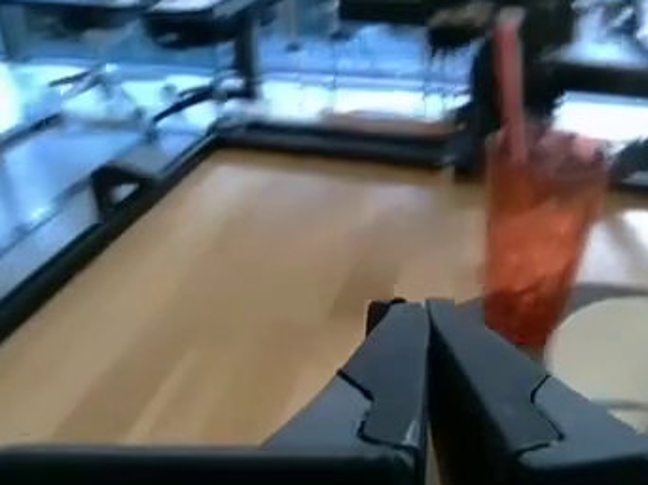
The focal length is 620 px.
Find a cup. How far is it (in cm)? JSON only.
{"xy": [546, 186], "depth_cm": 42.9}
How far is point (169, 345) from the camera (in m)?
0.499
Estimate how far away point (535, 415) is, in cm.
6.5
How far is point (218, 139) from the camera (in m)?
0.849
